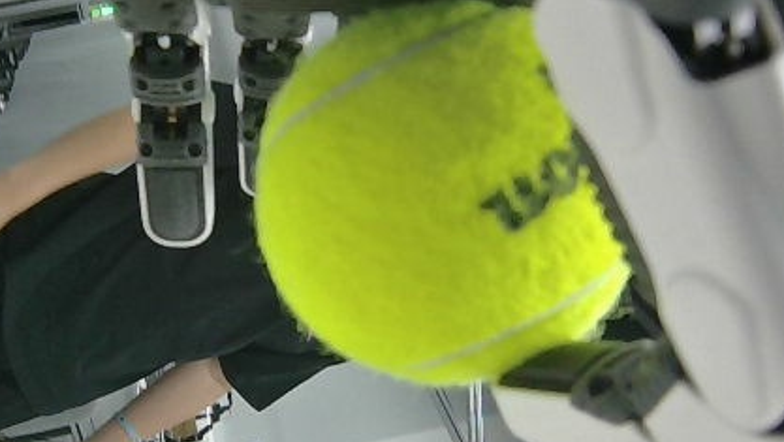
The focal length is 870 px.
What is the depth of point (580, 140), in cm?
9.7
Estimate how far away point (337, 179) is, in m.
0.162
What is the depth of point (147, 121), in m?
0.240
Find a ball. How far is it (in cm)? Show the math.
Pixel: (435, 236)
Opposite edges: (351, 23), (493, 379)
Size in pixels = √((493 − 351)² + (379 − 23)²) = 383 px
True size ≈ 7.6 cm
Distance from the camera = focal length × true size ÷ size in pixels = 870 × 7.6 ÷ 383 = 17.3 cm
